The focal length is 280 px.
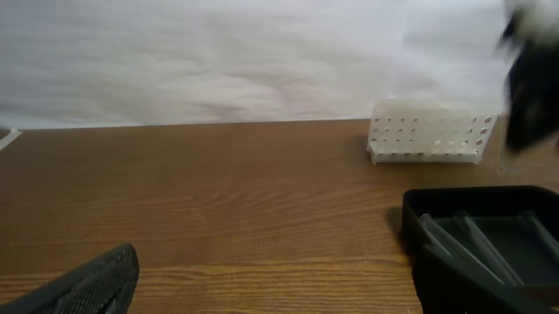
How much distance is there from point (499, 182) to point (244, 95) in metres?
0.476

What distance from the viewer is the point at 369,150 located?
0.483 meters

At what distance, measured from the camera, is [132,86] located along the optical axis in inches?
23.15

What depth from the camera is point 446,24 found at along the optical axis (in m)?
0.550

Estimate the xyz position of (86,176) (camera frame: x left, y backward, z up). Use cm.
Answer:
(31.0, -46.6, -3.1)

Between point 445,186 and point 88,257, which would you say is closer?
point 88,257

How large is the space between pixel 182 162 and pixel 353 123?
368mm

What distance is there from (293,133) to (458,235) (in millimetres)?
340

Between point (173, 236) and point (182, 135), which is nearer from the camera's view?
point (173, 236)

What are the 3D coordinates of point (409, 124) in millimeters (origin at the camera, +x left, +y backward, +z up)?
(-218, -454, 54)

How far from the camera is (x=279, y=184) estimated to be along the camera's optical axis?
438mm

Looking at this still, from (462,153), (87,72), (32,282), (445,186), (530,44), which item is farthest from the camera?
(87,72)

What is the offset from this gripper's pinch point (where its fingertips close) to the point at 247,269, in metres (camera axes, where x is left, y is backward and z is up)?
(0.028, -0.208, -0.084)

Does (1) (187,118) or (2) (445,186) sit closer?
(2) (445,186)

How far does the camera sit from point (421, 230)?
0.301 m

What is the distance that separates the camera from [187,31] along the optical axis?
53.8 centimetres

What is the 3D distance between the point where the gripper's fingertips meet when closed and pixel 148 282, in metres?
0.253

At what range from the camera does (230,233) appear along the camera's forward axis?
0.351 meters

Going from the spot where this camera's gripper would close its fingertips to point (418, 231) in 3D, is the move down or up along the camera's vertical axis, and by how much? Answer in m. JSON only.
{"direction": "down", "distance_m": 0.044}

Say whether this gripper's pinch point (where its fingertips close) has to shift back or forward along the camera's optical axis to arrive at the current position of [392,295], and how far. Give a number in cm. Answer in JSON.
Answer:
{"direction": "forward", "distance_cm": 17.8}

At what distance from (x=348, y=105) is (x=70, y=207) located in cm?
54.2

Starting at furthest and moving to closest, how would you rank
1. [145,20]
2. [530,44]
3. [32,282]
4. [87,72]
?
[87,72] > [145,20] > [32,282] > [530,44]

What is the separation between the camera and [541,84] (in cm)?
25.2

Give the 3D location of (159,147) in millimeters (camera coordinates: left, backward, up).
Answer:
(220, -546, 19)

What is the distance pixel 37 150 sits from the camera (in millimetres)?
548

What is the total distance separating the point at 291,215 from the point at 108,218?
0.245m

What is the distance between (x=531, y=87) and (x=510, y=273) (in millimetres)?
186
